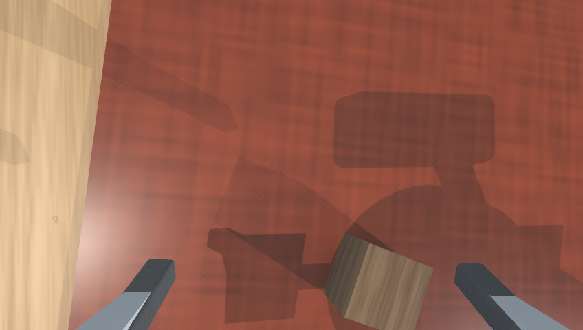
Along the viewing direction, how far away is the spot at (236, 251)? [centimetres] 12.5 cm
Nearer to camera: the spot at (538, 304), or the cube @ (377, 285)? the cube @ (377, 285)
So how far away from us is the spot at (12, 21) in this picture? [centimetres] 11.9 cm
